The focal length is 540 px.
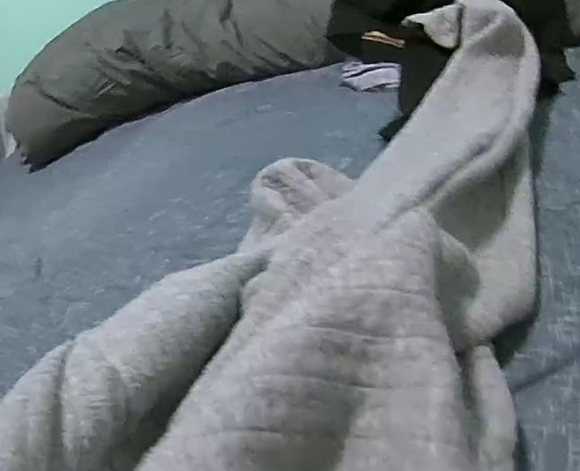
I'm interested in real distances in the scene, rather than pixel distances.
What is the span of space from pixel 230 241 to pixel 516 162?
0.239 meters

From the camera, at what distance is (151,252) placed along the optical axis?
1.599 feet

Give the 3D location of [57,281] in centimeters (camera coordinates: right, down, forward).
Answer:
(-22.8, 4.0, 50.3)

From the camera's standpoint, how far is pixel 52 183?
0.861 meters

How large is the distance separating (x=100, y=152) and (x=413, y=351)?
82.2 centimetres

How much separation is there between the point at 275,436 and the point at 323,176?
0.260 meters

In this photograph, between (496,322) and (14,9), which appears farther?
(14,9)

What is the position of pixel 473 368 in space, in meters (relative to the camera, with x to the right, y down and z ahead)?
(0.083, 0.053, 0.227)

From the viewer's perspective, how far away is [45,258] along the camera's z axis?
0.571 m

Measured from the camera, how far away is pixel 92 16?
1.016m

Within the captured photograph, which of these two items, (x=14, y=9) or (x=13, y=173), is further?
(x=14, y=9)

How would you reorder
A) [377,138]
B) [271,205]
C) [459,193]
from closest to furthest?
1. [459,193]
2. [271,205]
3. [377,138]

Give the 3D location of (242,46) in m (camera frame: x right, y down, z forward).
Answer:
(-0.063, -0.316, 0.863)

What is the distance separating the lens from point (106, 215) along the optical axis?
619 mm

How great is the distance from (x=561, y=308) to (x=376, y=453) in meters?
0.177

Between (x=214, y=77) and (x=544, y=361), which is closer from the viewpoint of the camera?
(x=544, y=361)

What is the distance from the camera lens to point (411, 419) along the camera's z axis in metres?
0.164

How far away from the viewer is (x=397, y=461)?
0.515 ft

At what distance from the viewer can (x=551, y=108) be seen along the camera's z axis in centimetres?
51.7

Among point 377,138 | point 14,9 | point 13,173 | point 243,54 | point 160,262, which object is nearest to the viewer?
point 160,262

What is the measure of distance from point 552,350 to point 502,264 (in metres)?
0.057

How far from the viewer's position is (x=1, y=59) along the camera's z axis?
4.755 feet

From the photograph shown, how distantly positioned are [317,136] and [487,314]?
0.393 m
